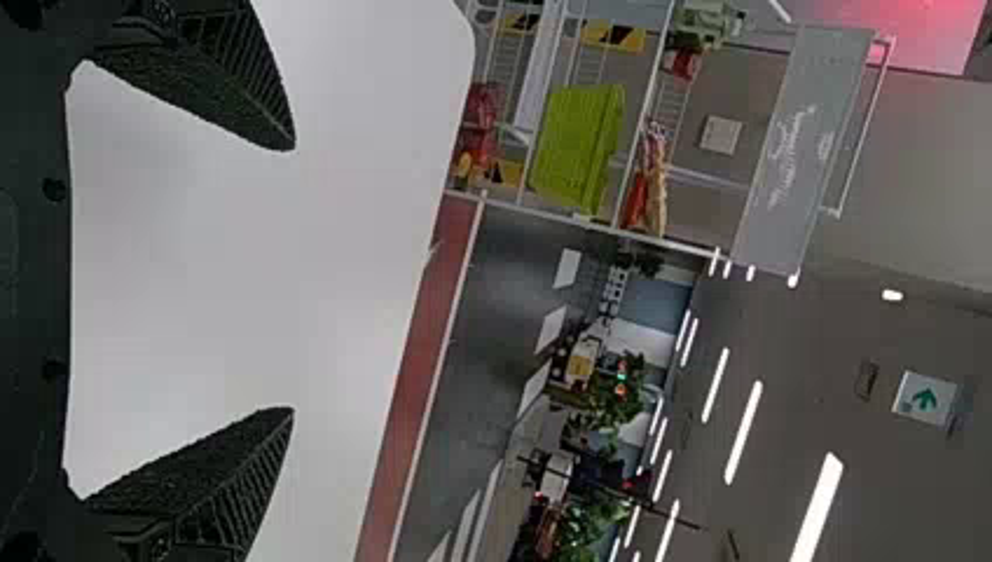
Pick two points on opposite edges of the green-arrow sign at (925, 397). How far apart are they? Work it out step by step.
Physical size: about 21.4 cm
Edge pixels: (920, 419), (931, 378)
Size in the image = sqrt((931 - 920)^2 + (419 - 378)^2) = 42 px
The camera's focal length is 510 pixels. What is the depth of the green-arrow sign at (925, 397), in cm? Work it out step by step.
Distance from the camera = focal length * physical size / size in the image = 510 * 21.4 / 42 = 259.9 cm
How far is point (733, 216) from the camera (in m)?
1.947
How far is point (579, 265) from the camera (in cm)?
826.8
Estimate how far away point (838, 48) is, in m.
1.422
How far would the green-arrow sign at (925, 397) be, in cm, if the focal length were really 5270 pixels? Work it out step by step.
Distance from the camera = focal length * physical size / size in the image = 5270 * 21.4 / 42 = 2685.2 cm
